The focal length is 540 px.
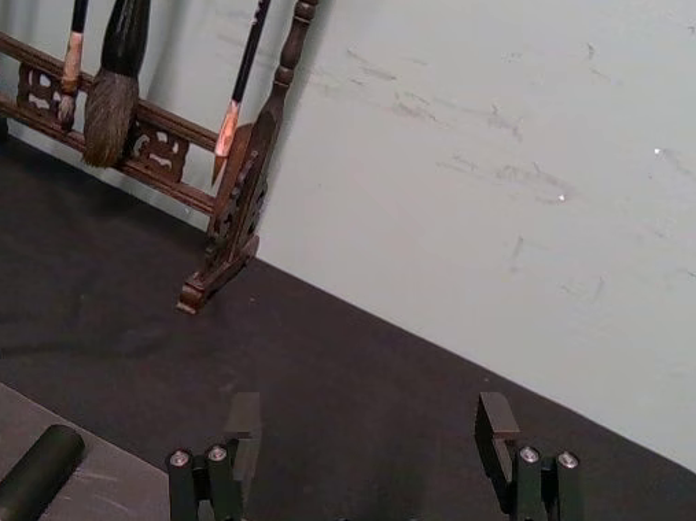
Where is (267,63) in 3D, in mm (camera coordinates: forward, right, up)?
(389, -59, 144)

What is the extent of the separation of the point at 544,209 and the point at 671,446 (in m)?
0.20

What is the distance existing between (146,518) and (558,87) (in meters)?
0.33

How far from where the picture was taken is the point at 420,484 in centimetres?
30.7

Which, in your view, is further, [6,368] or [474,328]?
[474,328]

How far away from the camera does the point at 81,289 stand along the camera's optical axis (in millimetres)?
345

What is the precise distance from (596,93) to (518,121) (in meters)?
0.05

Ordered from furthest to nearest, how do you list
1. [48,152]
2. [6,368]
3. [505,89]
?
[48,152] > [505,89] > [6,368]

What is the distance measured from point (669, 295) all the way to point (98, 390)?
36.0 cm

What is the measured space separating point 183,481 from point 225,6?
348 mm

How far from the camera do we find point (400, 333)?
0.43 m

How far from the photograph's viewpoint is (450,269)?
0.41 meters

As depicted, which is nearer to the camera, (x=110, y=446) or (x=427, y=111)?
(x=110, y=446)

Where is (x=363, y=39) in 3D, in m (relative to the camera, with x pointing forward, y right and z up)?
(0.363, 0.010, 0.152)

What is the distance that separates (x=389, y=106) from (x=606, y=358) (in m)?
0.24

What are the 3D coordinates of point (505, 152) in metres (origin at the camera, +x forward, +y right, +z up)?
(0.363, 0.107, 0.073)

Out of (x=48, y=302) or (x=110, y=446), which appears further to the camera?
(x=48, y=302)

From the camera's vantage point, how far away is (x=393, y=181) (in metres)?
0.40

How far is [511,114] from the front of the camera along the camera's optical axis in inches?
13.88

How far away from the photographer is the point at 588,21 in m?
0.32

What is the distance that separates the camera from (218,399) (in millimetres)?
309

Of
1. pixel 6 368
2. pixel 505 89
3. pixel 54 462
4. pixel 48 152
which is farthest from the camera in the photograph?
pixel 48 152

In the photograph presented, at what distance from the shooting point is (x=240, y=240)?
1.305 ft
